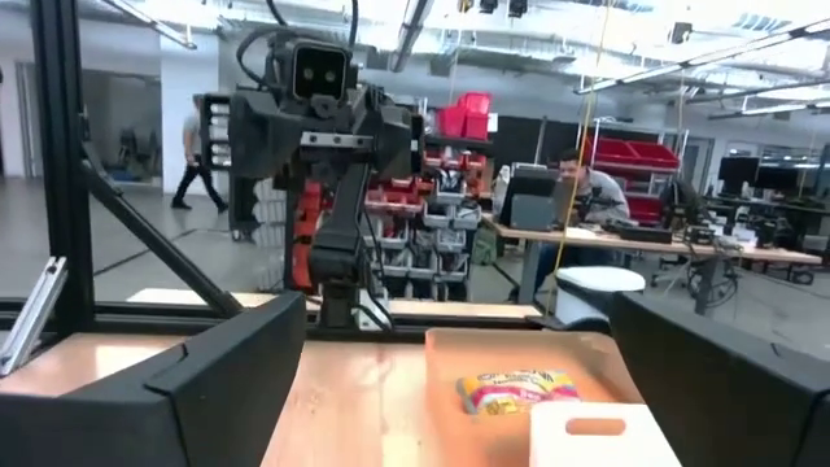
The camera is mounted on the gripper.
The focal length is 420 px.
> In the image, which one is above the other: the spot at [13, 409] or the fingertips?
the fingertips
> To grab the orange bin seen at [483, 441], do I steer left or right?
right
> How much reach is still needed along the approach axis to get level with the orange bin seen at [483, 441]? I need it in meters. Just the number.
0.19
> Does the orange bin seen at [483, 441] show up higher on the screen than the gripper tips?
no
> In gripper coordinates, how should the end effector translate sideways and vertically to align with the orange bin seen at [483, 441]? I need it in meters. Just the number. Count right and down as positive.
[0.05, 0.25]
